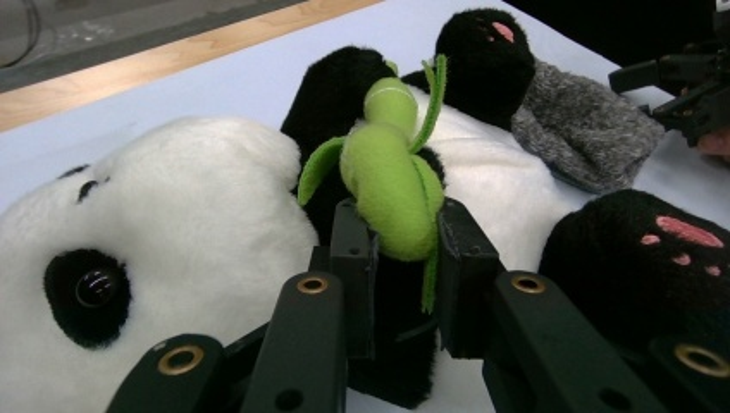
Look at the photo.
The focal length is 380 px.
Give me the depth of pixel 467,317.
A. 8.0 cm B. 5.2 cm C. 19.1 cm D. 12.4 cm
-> A.
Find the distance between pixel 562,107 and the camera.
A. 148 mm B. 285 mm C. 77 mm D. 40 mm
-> B.
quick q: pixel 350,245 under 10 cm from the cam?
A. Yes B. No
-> A.
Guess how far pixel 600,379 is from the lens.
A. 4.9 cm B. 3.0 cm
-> A.
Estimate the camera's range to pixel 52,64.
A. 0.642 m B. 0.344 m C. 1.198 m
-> C.
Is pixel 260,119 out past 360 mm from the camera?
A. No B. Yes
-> A.
